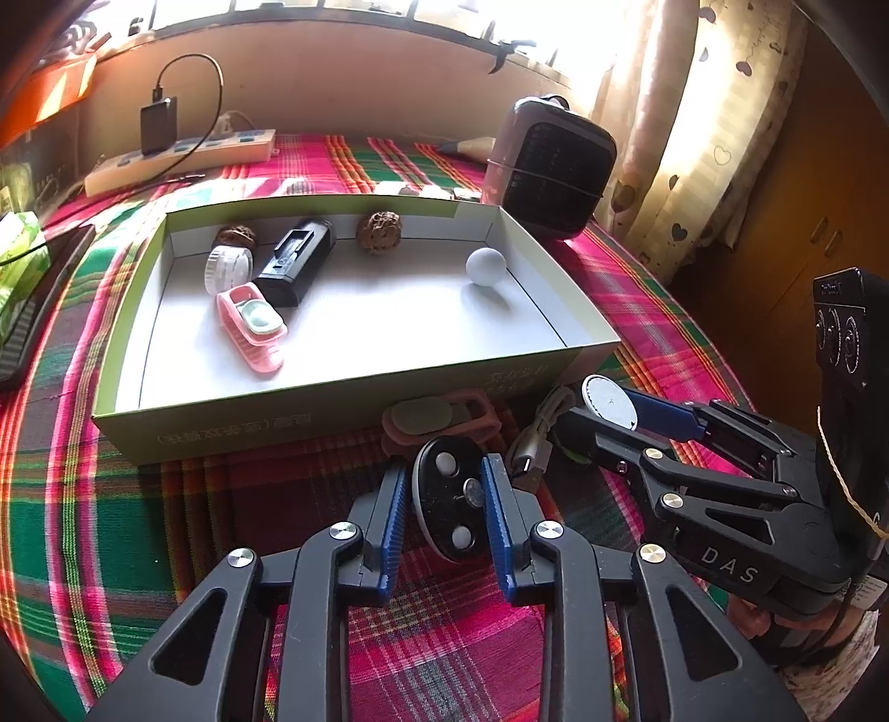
Q: If the pink clip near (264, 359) and the white ball traded places, would the white ball end up to the right or left of the pink clip?
A: Left
Q: Moving sideways, through which edge could the pink clip leave the frame after the shorter trip: right or left?
A: Left
Q: Leaving out the nearer of the black disc and the white ball to the camera, is the black disc the one left?
A: No
